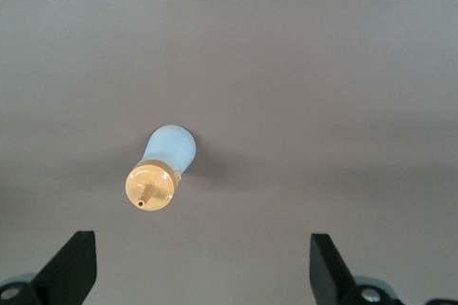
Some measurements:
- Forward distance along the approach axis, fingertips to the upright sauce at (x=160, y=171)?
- 22.4 centimetres
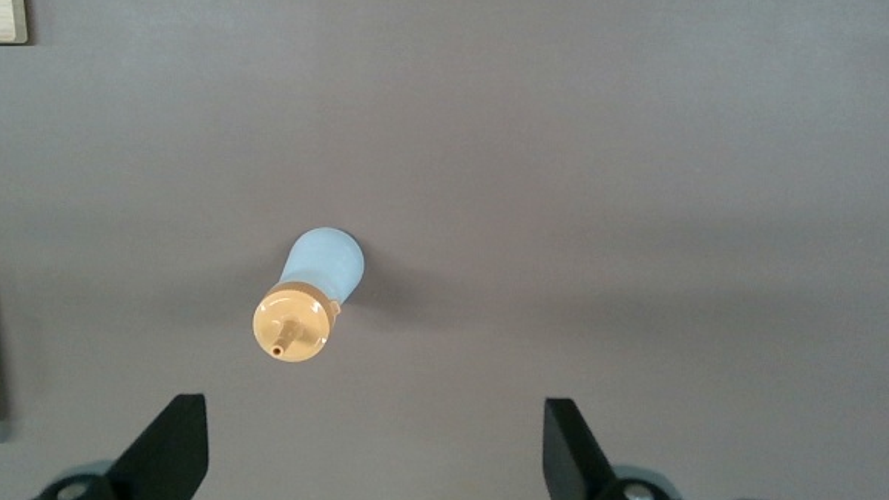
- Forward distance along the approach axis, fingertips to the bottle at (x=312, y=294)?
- 22.7 centimetres
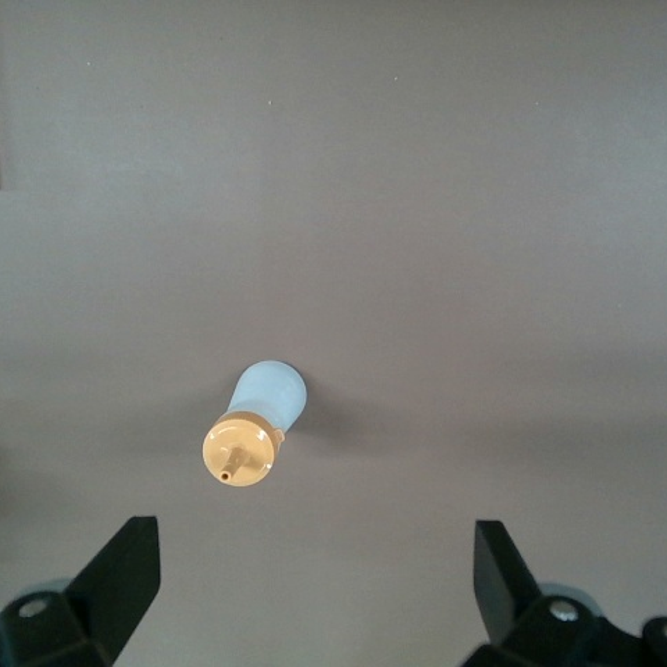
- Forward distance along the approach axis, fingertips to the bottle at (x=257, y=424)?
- 22.8 centimetres
